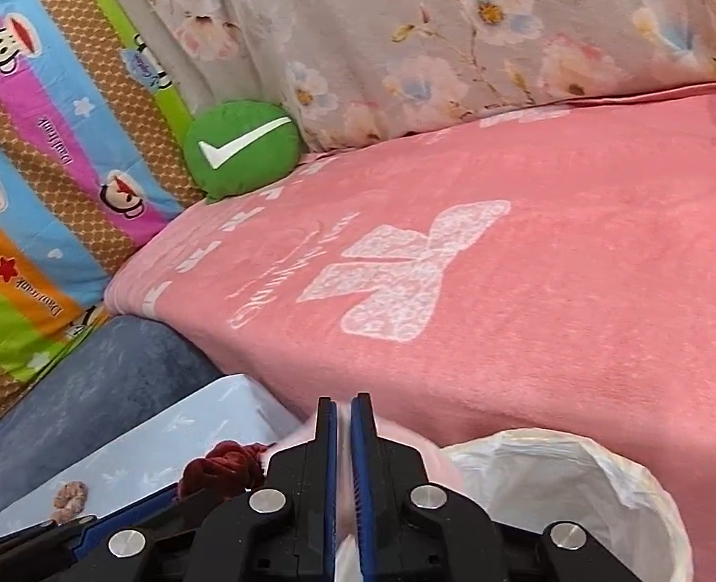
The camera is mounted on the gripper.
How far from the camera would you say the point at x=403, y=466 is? 91 millimeters or so.
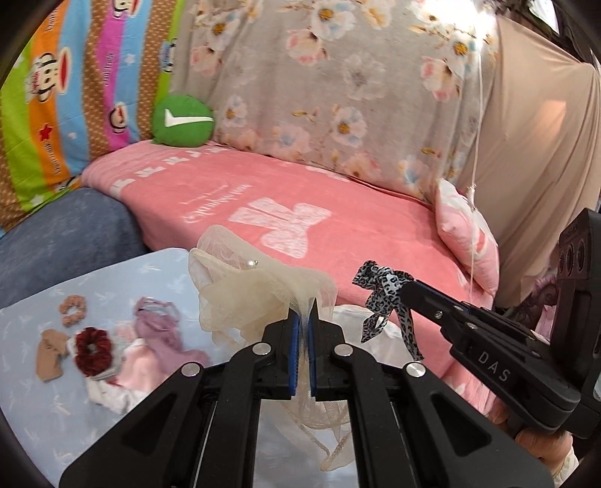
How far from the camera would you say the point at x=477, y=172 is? 735 millimeters or so.
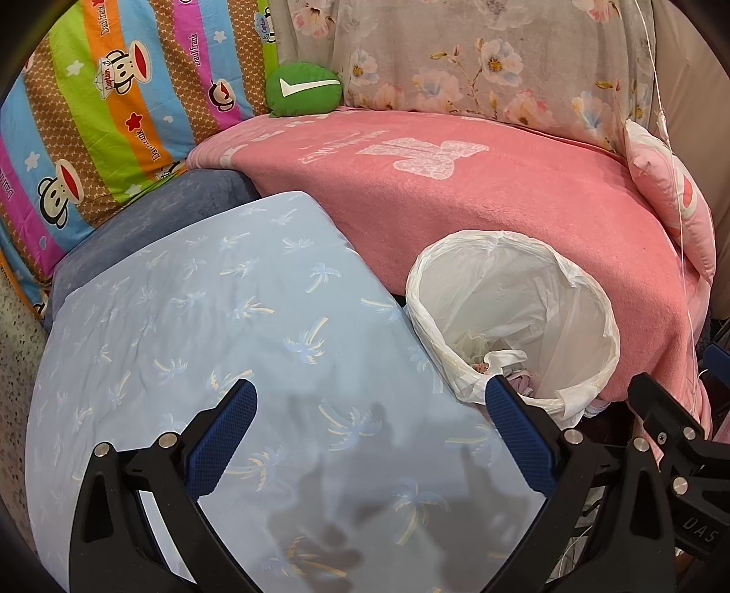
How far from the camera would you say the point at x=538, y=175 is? 440 millimeters or so.
